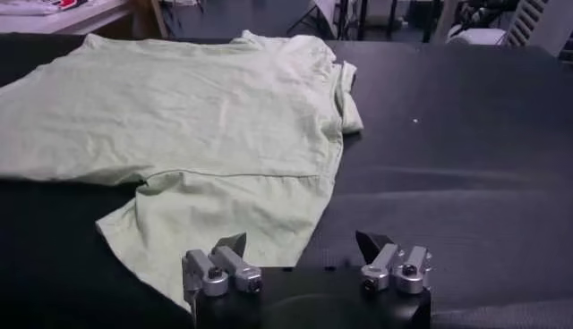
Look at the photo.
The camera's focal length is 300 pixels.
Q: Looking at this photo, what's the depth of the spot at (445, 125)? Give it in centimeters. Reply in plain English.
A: The z-distance from the camera to the spot at (445, 125) is 38.8 cm.
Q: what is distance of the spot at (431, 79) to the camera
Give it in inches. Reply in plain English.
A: The spot at (431, 79) sits 19.4 in from the camera.
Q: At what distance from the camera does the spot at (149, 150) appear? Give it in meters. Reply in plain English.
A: In this image, the depth of the spot at (149, 150) is roughly 0.342 m.
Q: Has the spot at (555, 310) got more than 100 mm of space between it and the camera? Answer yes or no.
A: Yes.
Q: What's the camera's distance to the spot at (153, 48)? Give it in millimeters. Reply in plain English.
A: In this image, the depth of the spot at (153, 48) is roughly 595 mm.
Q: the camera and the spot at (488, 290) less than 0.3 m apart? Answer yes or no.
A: Yes.
